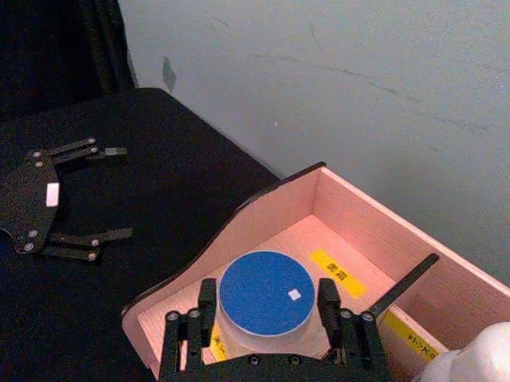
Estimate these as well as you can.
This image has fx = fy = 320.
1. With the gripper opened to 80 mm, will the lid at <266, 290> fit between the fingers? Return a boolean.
true
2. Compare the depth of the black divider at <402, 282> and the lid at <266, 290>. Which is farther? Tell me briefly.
Probably the black divider.
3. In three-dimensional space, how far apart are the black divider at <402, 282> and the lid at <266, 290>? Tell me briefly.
That's roughly 89 mm.
